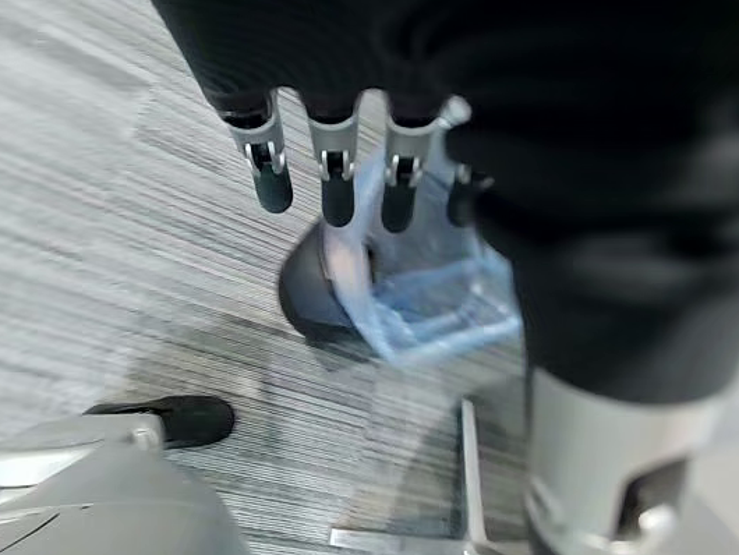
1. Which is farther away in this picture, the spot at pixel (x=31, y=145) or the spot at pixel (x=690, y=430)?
The spot at pixel (x=31, y=145)
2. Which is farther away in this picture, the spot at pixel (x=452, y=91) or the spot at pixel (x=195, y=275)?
The spot at pixel (x=195, y=275)
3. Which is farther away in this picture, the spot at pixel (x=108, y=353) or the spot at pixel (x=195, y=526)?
The spot at pixel (x=108, y=353)
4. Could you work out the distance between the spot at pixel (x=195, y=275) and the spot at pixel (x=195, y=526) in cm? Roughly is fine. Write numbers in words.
Forty-six centimetres
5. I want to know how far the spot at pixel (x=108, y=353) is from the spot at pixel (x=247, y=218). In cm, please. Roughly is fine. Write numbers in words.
Twenty-six centimetres
